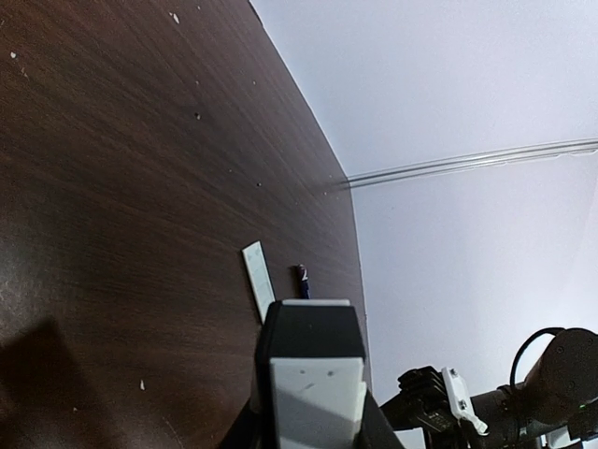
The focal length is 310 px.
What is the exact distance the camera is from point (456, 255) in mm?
824

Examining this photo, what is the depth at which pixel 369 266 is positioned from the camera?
888mm

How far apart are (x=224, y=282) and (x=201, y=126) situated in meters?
0.111

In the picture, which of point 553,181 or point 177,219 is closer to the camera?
point 177,219

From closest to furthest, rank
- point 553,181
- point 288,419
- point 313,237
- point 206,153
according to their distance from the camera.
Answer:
point 288,419
point 206,153
point 313,237
point 553,181

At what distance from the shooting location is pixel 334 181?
2.220ft

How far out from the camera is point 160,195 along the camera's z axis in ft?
0.522

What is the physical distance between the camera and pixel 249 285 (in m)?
0.241

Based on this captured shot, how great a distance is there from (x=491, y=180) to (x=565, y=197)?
0.868 feet

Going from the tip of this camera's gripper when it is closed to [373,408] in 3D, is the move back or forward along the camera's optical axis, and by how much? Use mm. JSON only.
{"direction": "back", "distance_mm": 19}

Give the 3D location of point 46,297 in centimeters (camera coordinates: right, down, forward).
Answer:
(-9.5, 2.3, 8.6)

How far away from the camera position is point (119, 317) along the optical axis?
11.9cm

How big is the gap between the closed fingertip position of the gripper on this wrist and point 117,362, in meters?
0.086

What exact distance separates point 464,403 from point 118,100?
26.4cm

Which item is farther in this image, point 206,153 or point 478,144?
point 478,144

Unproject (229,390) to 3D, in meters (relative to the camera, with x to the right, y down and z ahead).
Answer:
(-0.052, 0.103, 0.186)

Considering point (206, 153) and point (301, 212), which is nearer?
point (206, 153)

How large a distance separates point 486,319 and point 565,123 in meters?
0.623

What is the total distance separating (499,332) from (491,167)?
49.4 centimetres

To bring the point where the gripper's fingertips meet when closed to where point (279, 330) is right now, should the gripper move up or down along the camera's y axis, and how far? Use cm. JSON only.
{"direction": "up", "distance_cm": 3.1}

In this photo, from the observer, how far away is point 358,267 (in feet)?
2.634

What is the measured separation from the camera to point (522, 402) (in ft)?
0.617

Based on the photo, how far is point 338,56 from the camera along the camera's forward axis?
475 mm

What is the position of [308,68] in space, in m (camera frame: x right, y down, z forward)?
(0.002, -0.286, 0.495)

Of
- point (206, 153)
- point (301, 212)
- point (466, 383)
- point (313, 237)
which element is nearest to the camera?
point (206, 153)

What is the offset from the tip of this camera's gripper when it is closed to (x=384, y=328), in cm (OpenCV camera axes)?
(21.3, 21.1, 73.9)

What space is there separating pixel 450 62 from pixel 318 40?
26.0 cm
